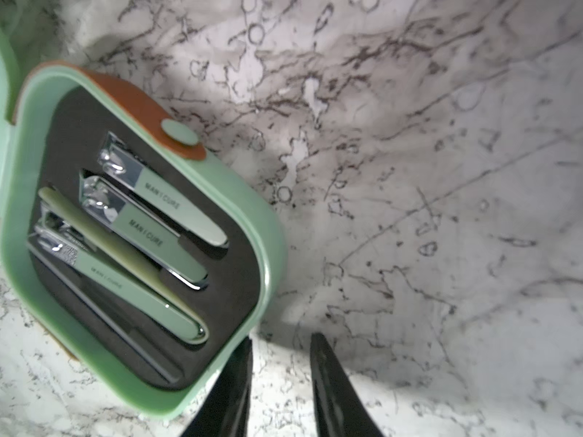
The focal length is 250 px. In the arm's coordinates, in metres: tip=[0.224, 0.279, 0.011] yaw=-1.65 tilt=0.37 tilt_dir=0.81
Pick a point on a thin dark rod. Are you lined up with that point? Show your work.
Thin dark rod: pixel (104, 314)
Spot straight below the gripper: (286, 346)
Gap right in the image ~ -0.078 m
Gap up in the image ~ 0.007 m
Image right, in the arm's axes = (cos(yaw), sin(yaw)) = (cos(-1.65), sin(-1.65)) = (-0.079, -0.997)
Image up, in the arm's axes = (-sin(yaw), cos(yaw)) = (0.997, -0.079)
Move = gap right * image right + gap up * image up = -0.078 * (-0.079, -0.997) + 0.007 * (0.997, -0.079) = (0.013, 0.077) m
Target = tip + move = (0.224, 0.279) + (0.013, 0.077) = (0.237, 0.356) m
Distance to move = sqrt(0.013**2 + 0.077**2) = 0.078 m
Lined up (within 0.02 m)? 0.078 >= 0.02, so no
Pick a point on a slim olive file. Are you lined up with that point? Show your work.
Slim olive file: pixel (112, 242)
Spot straight below the gripper: (286, 346)
Gap right in the image ~ -0.065 m
Gap up in the image ~ 0.039 m
Image right, in the arm's axes = (cos(yaw), sin(yaw)) = (cos(-1.65), sin(-1.65)) = (-0.079, -0.997)
Image up, in the arm's axes = (-sin(yaw), cos(yaw)) = (0.997, -0.079)
Move = gap right * image right + gap up * image up = -0.065 * (-0.079, -0.997) + 0.039 * (0.997, -0.079) = (0.044, 0.062) m
Target = tip + move = (0.224, 0.279) + (0.044, 0.062) = (0.268, 0.341) m
Distance to move = sqrt(0.044**2 + 0.062**2) = 0.076 m
Lined up (within 0.02 m)? 0.076 >= 0.02, so no
